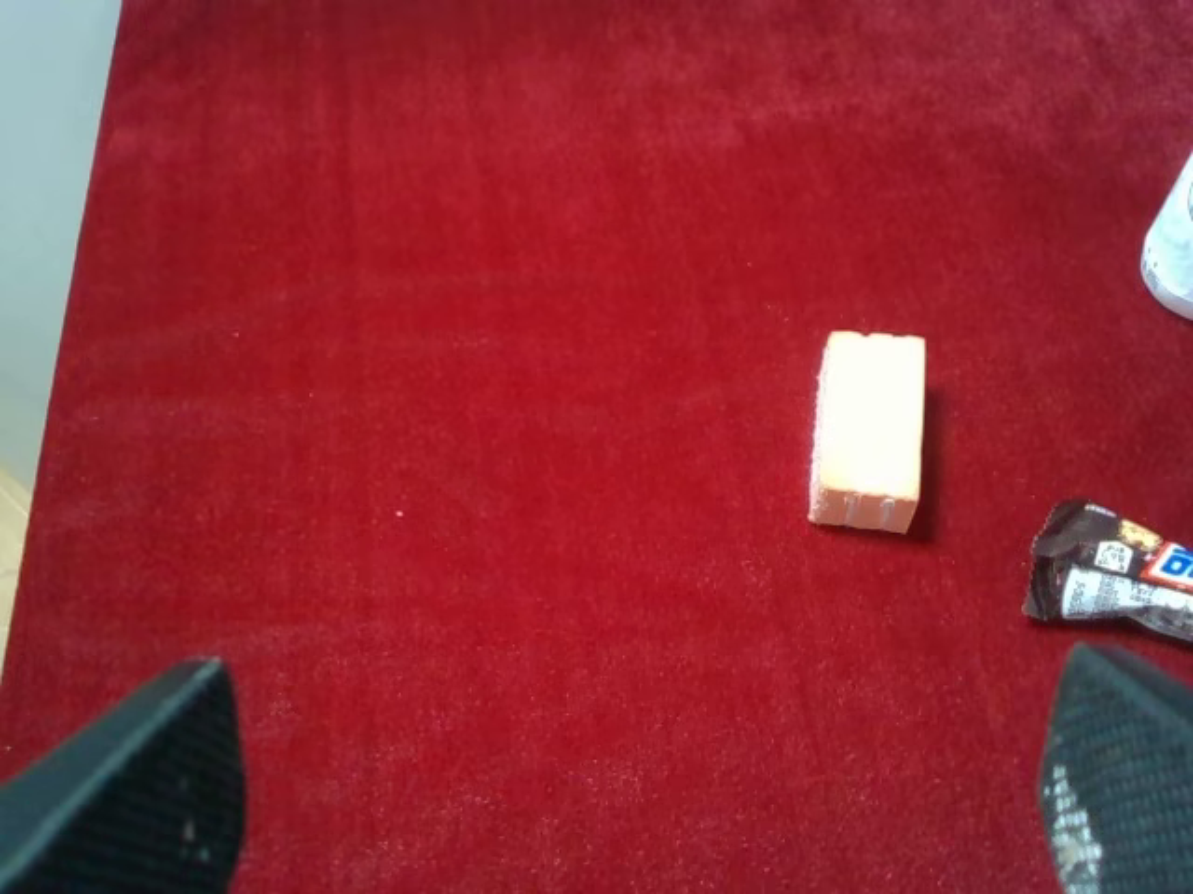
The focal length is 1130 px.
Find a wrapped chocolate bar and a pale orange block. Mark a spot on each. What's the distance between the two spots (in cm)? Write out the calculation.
Wrapped chocolate bar: pixel (1119, 574), depth: about 35.6 cm
Pale orange block: pixel (869, 427), depth: about 38.3 cm
Offset in the image plane: about 8.4 cm
Depth offset = 38.3 - 35.6 = 2.7 cm
Total distance = sqrt(offset in the image plane^2 + depth offset^2) = sqrt(8.4^2 + 2.7^2) = 8.8 cm
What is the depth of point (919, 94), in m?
0.502
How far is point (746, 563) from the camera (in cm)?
38.7
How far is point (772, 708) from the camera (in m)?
0.362
